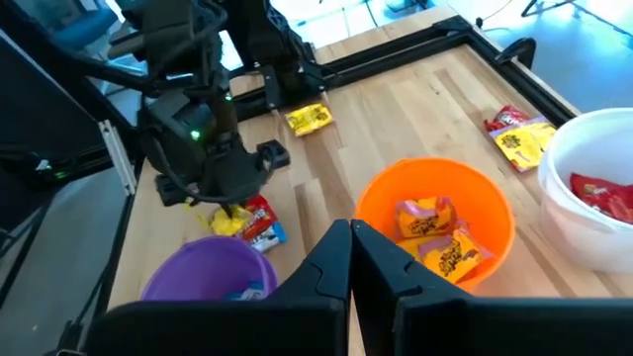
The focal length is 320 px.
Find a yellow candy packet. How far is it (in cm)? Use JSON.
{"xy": [311, 118], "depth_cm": 61.7}
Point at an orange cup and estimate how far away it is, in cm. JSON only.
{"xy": [418, 178], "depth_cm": 36.9}
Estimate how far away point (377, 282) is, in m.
0.072
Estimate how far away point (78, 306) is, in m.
1.502
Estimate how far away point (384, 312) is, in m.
0.068
